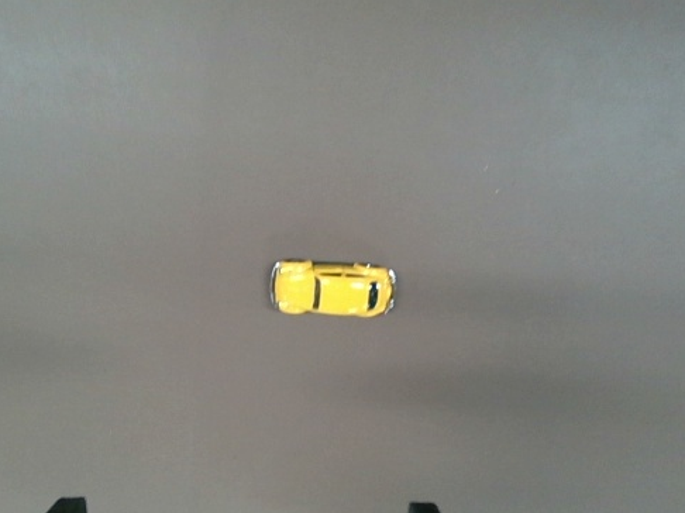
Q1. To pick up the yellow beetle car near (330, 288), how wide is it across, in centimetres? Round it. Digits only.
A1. 5

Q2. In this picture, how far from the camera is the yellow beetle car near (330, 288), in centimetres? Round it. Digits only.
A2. 47

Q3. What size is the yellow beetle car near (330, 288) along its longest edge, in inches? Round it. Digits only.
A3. 4

